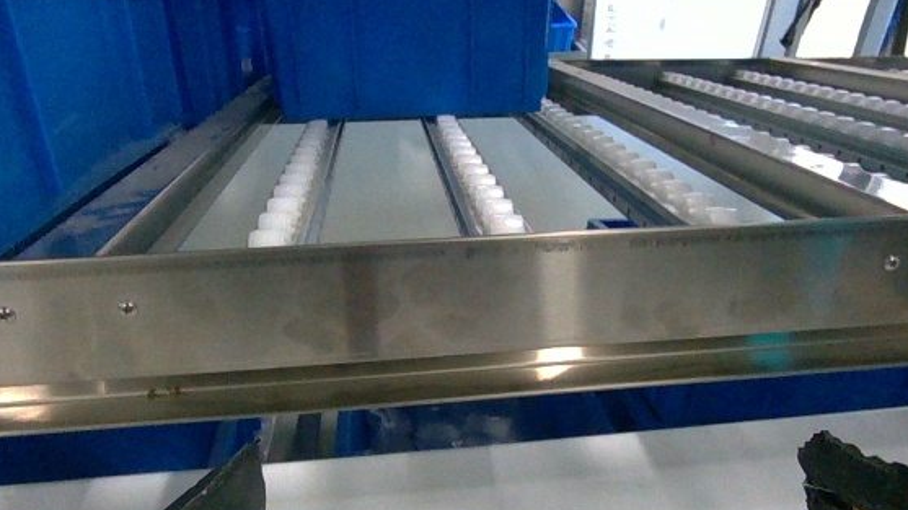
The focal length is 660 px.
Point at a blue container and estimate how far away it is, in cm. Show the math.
Pixel: (375, 35)
Edge pixels: (269, 39), (544, 34)
Span in pixels = √((544 − 269)² + (39 − 34)²) = 275 px
True span ≈ 31.3 cm
Distance = focal length × true span / span in pixels = 660 × 31.3 / 275 = 75.1 cm
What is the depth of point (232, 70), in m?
0.799
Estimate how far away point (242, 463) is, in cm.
9.4
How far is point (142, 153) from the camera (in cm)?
57.4
